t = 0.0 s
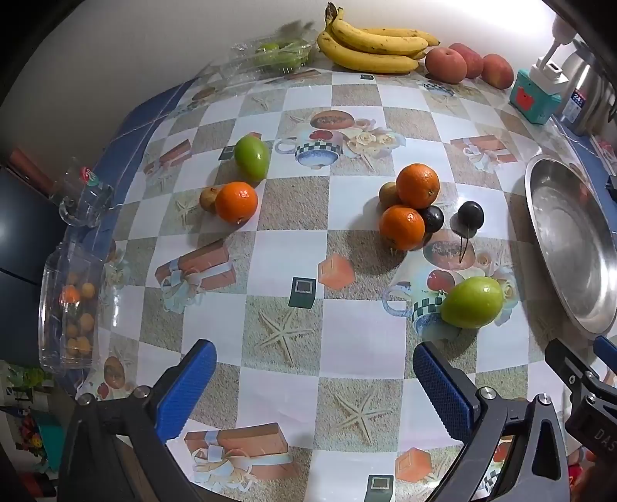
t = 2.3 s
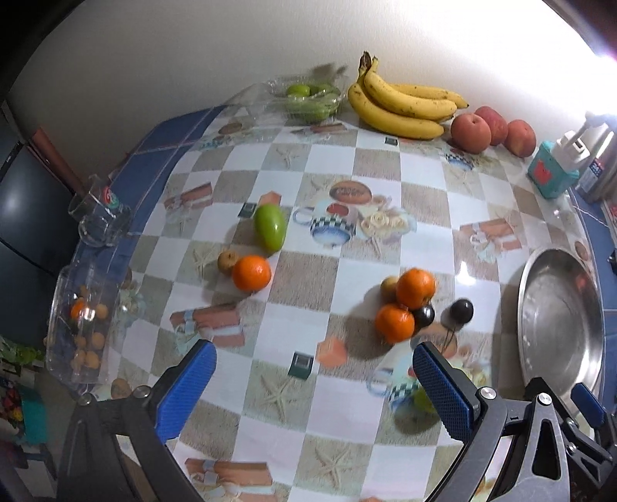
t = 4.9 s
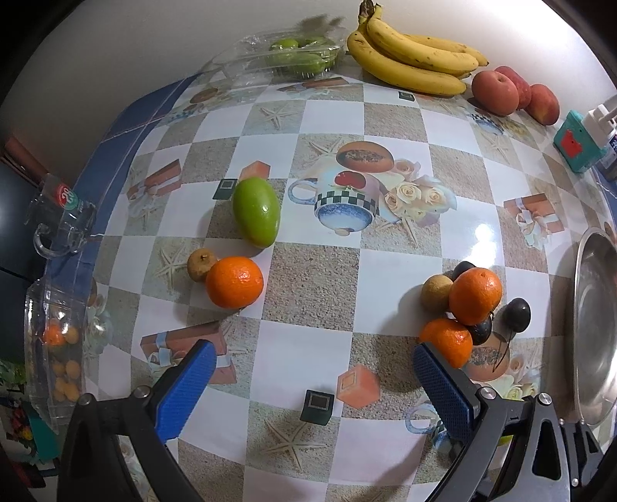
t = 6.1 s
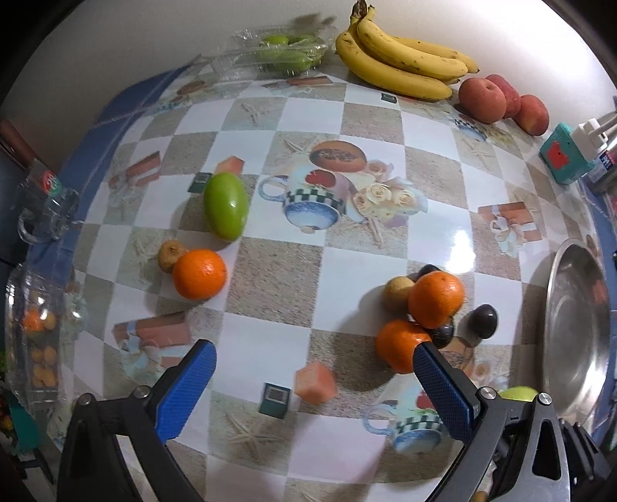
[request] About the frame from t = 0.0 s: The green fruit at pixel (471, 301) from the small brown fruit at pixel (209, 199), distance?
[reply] 0.241 m
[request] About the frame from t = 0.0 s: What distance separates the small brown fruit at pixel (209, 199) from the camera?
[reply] 0.208 m
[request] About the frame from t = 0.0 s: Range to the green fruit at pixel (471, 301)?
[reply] 0.138 m
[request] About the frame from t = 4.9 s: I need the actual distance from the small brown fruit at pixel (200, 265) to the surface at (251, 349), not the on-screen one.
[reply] 0.072 m
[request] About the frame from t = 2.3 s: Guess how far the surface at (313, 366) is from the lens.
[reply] 0.209 m
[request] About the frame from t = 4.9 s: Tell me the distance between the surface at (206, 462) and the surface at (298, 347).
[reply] 0.135 m
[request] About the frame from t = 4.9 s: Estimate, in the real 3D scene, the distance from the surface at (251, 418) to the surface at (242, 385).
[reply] 0.026 m
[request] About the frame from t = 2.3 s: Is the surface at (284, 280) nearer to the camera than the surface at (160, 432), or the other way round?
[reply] the surface at (160, 432)
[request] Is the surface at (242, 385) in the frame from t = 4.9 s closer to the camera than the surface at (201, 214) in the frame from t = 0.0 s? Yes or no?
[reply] yes
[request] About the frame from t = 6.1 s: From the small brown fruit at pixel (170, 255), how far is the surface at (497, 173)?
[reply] 0.340 m
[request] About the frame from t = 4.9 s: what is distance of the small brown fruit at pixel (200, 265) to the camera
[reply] 0.160 m
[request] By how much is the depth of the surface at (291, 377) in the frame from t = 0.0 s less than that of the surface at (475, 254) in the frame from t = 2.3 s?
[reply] 0.062 m
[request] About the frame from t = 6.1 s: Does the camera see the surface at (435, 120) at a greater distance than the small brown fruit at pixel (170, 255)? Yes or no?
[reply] yes
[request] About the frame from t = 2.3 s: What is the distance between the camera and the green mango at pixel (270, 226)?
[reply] 0.240 m
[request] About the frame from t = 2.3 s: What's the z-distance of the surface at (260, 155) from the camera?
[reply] 0.327 m
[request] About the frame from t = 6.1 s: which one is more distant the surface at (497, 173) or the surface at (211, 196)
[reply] the surface at (497, 173)
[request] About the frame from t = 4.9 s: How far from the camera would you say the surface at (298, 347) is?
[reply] 0.157 m
